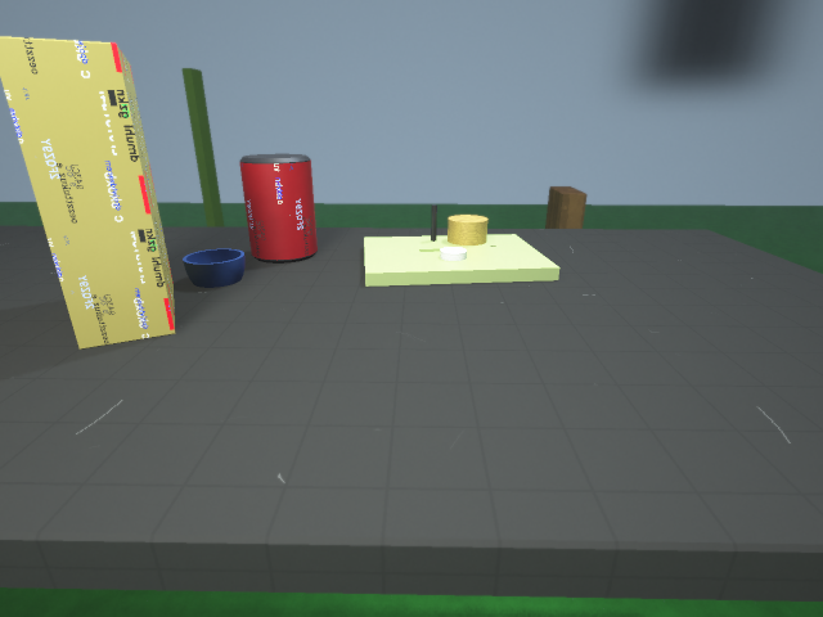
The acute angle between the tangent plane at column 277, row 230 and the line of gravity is 0°.
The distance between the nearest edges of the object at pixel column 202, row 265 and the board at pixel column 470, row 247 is 4.6 inches.
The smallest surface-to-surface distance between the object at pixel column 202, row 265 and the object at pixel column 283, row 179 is 1.4 inches.
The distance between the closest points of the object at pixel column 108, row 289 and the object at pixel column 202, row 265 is 0.5 inches.
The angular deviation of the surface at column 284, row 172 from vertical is 0°.
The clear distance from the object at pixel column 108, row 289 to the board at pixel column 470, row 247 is 6.5 inches.
